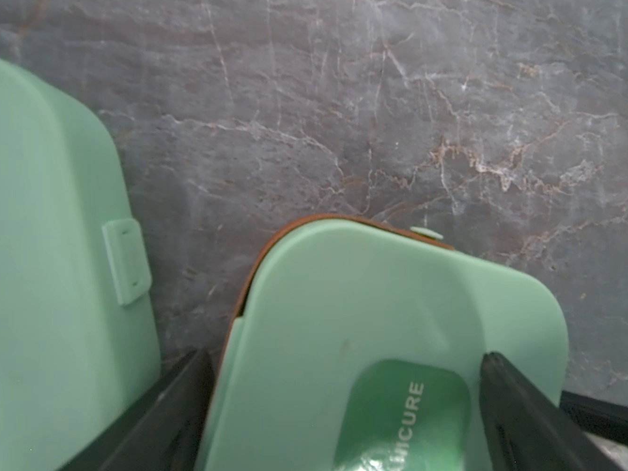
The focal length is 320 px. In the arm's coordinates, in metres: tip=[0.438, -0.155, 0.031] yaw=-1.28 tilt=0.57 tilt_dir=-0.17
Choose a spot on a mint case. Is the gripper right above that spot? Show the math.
Mint case: pixel (376, 300)
Going straight down, the gripper lands at: (342, 371)
Gap right in the picture ≈ 0.007 m
Gap up in the picture ≈ 0.022 m
Picture right, in the arm's axes = (cos(yaw), sin(yaw)) = (cos(-1.28), sin(-1.28)) = (0.287, -0.958)
Picture up, in the arm's axes = (-sin(yaw), cos(yaw)) = (0.958, 0.287)
Move = gap right × picture right + gap up × picture up = 0.007 × (0.287, -0.958) + 0.022 × (0.958, 0.287) = (0.023, 0.000) m
New position = tip + move = (0.438, -0.155) + (0.023, 0.000) = (0.461, -0.155) m
Length of the move = √(0.023² + 0.000²) = 0.023 m
Lined up (within 0.02 m)? 0.023 ≥ 0.02, so no
